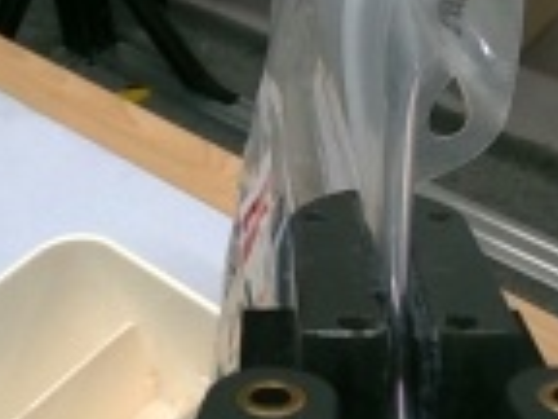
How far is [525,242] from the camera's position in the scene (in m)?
1.285

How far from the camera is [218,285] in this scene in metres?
0.467

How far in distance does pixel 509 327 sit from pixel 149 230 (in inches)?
17.08

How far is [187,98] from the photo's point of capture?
1.630m

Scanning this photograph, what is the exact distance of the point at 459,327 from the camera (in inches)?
3.17

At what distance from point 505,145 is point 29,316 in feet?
4.091

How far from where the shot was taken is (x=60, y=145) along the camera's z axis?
0.564m

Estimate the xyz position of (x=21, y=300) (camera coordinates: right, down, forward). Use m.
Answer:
(-0.110, 0.039, 0.364)

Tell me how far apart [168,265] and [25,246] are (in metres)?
0.089

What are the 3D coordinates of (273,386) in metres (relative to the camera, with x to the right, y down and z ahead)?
(0.000, 0.015, 0.072)

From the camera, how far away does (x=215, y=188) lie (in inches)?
21.46

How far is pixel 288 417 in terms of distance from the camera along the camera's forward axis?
0.068m

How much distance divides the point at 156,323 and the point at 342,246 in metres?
0.285

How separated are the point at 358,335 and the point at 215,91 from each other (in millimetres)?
1552

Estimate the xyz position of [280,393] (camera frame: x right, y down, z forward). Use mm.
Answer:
(0, 16, 73)

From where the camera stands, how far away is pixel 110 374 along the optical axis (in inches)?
14.66

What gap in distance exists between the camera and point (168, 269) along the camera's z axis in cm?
47.8
